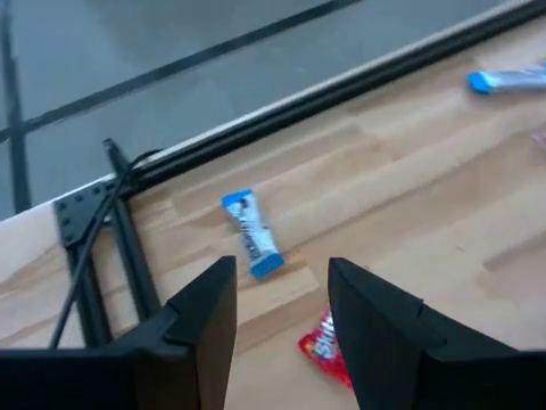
Would moving the black frame rail near x=338, y=96 rightward in the camera view bring it horizontally closer to the blue-and-white bar near x=253, y=232? Answer: no
With x increasing toward the image's left edge, which of the blue-and-white bar near x=253, y=232 or the black frame rail near x=338, y=96 has the smaller x? Answer: the black frame rail
Rotating the picture 90 degrees counterclockwise, which would sit farther left, the red packet near x=325, y=343 or the black frame rail near x=338, y=96? Answer: the black frame rail
